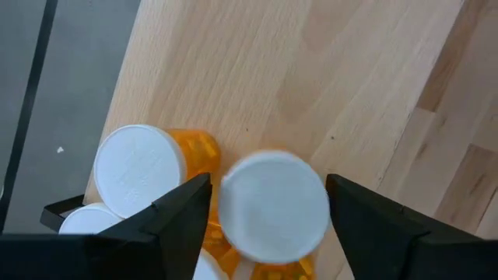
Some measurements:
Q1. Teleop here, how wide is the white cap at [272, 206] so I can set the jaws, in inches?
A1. 1.6in

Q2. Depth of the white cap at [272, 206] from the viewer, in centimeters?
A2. 9.1cm

